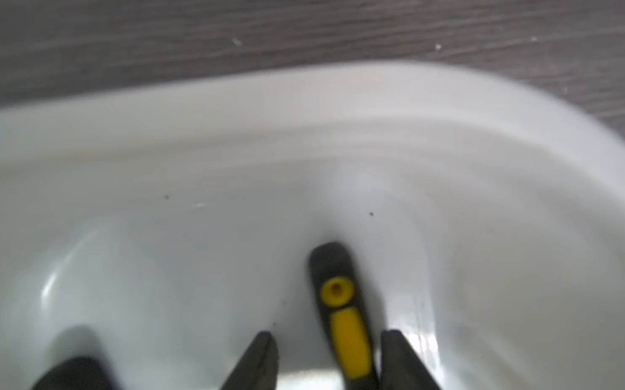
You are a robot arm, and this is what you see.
Q: How far back from the lens is the spot at pixel <258, 337>?
A: 8.8 cm.
Q: Next, the distance between the spot at pixel <371, 186> and the spot at pixel <456, 260>.
A: 3.8 cm.
Q: Depth of the spot at pixel <371, 186> from the viewer?
A: 9.0 cm.
Q: Determine the distance from the spot at pixel <258, 337> to the spot at pixel <82, 257>.
A: 5.8 cm.
Q: the camera and the spot at pixel <378, 328> less than 20 cm apart?
A: Yes.
Q: From the camera, how far is the spot at pixel <81, 32>?
A: 8.5 cm.
Q: Could you estimate how far the spot at pixel <421, 244> is from the camera?
A: 9.2 cm.
